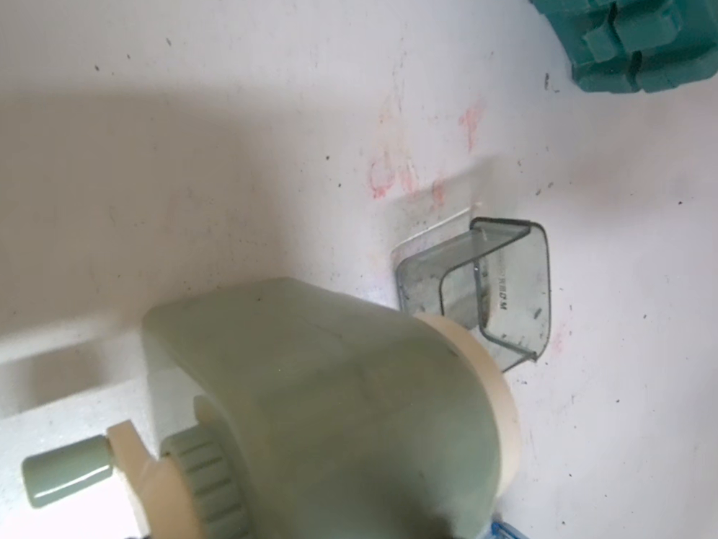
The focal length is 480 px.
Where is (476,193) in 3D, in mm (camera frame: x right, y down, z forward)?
(47, -29, 212)

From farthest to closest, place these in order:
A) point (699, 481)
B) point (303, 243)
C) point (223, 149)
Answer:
1. point (699, 481)
2. point (303, 243)
3. point (223, 149)

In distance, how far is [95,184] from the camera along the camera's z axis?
118mm

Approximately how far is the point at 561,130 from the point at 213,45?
0.564 ft

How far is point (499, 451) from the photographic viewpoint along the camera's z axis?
0.106 metres

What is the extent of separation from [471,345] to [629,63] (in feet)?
0.538

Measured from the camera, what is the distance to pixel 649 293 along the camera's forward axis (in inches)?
12.89

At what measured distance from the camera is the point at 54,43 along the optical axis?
108mm

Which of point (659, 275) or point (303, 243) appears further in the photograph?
point (659, 275)

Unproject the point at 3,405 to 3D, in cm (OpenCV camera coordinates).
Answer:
(-9.2, 3.3, 11.2)

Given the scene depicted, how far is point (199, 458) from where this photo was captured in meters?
0.085

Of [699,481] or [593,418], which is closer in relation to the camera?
[593,418]

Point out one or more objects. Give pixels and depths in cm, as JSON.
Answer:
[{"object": "green pencil sharpener", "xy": [324, 430], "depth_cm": 8.6}]

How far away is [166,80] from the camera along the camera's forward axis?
0.126 metres

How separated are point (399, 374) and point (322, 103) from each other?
9.3 cm

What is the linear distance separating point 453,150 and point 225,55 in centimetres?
9.9

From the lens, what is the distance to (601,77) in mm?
227

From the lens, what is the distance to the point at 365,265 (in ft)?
0.590
